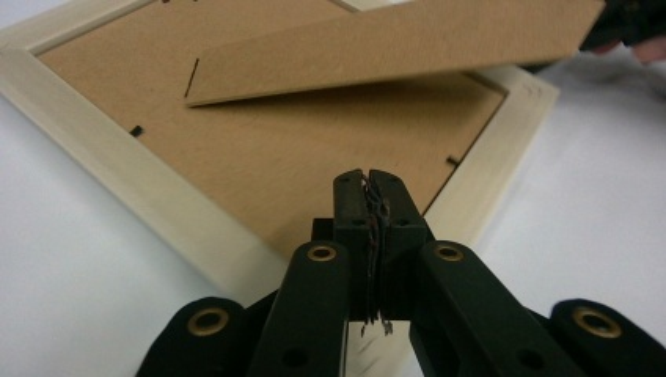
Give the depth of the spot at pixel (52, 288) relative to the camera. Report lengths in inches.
5.3 inches

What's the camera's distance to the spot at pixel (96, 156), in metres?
0.167 metres

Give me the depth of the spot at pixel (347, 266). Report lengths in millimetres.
70 millimetres

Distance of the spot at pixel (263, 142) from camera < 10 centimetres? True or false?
false

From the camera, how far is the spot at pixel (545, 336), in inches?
2.0 inches

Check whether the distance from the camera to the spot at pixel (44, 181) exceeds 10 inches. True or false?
false

